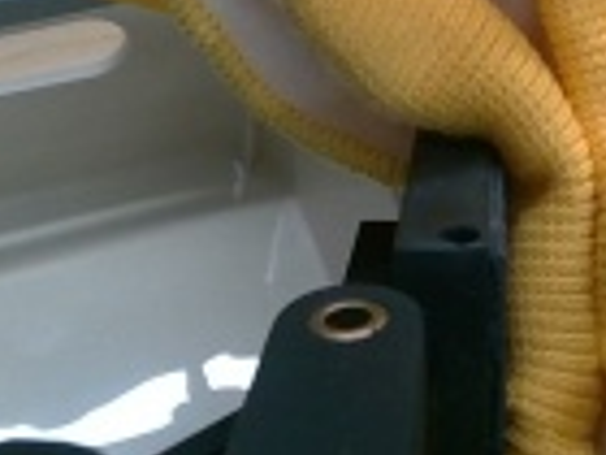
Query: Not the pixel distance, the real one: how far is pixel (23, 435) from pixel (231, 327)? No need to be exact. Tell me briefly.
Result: Just about 0.06 metres.
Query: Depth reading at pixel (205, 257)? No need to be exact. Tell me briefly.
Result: Estimated at 0.32 metres.
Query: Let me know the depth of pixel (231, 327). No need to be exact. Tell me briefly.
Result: Roughly 0.31 metres from the viewpoint.
